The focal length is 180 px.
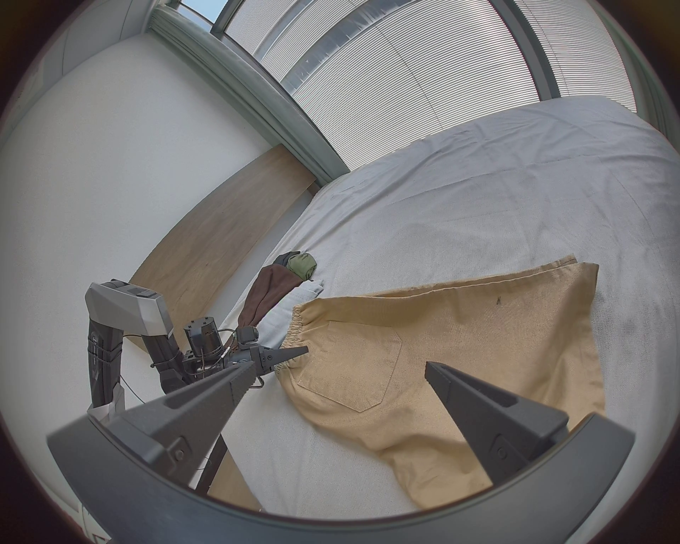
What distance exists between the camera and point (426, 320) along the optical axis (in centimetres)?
22.2

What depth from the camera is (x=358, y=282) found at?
38.8 centimetres

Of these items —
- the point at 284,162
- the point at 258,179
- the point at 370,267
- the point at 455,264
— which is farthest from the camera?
the point at 284,162

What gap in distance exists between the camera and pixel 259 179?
40.45 inches

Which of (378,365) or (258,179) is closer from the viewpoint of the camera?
(378,365)

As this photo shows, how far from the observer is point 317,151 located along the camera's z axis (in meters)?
1.117

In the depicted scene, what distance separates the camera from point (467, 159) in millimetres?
415

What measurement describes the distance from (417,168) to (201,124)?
133.8cm

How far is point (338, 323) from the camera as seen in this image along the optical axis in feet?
1.013

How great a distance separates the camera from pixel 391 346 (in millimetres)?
238

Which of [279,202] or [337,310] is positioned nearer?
[337,310]

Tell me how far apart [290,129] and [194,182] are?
69.2 centimetres

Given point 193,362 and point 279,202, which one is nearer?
point 193,362

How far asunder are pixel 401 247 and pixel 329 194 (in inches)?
32.03

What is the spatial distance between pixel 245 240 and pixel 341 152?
34.97 inches

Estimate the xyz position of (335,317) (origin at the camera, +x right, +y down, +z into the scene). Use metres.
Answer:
(-0.007, 0.078, 0.311)

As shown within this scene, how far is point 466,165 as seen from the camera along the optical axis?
400mm

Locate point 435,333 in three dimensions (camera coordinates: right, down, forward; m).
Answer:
(0.122, 0.078, 0.211)

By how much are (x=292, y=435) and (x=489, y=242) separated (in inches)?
17.56

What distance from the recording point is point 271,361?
262mm

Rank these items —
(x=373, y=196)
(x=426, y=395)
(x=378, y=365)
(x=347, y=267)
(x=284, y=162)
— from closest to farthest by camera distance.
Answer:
(x=426, y=395) → (x=378, y=365) → (x=347, y=267) → (x=373, y=196) → (x=284, y=162)

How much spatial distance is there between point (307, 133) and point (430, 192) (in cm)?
102.9

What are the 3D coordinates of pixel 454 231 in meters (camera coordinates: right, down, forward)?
(0.212, -0.076, 0.302)
